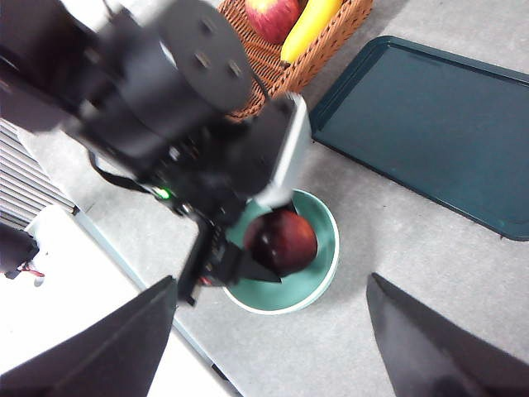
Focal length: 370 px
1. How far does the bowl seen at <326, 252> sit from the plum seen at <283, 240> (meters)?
0.054
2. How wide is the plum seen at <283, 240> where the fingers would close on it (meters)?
0.062
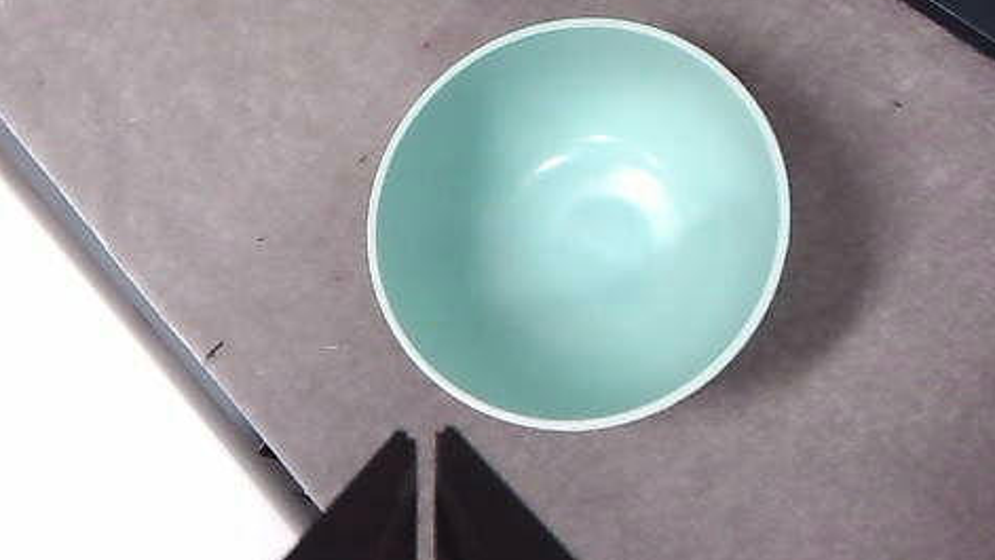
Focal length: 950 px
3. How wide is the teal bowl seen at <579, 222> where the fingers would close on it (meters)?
0.118
